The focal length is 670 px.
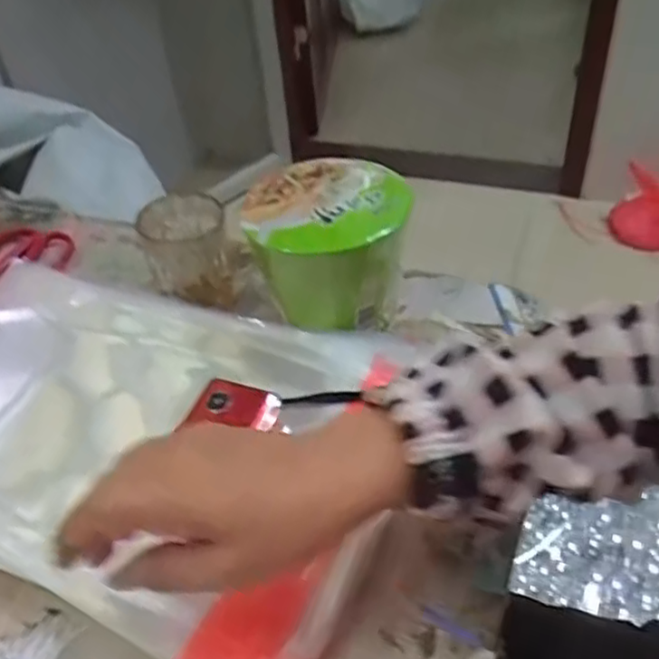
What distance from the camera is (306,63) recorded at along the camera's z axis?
2.44 meters

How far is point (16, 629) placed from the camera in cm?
40.2

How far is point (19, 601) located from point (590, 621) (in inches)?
15.49

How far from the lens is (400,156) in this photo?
9.411 ft

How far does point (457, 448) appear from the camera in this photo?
30.8 centimetres

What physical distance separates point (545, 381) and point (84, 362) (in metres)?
0.41

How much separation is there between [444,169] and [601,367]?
8.573 ft

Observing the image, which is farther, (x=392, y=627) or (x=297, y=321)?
(x=297, y=321)

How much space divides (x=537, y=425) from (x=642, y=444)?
6.1 centimetres

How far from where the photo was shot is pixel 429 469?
30.6 centimetres

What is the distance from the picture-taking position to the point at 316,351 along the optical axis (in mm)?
508

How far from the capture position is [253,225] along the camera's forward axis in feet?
1.71

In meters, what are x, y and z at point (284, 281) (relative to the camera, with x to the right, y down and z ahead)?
(-0.035, -0.037, 0.527)

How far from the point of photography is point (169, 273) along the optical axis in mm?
591

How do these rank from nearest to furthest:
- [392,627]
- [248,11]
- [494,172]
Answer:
[392,627], [248,11], [494,172]

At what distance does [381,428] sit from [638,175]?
220.2 cm

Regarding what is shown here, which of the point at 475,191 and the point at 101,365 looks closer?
the point at 101,365

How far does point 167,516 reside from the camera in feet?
0.95

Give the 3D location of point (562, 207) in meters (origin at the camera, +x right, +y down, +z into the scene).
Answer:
(0.717, -0.374, 2.072)

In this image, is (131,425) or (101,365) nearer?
(131,425)

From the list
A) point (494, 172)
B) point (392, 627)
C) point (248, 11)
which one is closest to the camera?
point (392, 627)

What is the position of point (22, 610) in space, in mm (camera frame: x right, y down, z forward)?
(-188, 172, 412)

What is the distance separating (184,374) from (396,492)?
0.990 feet
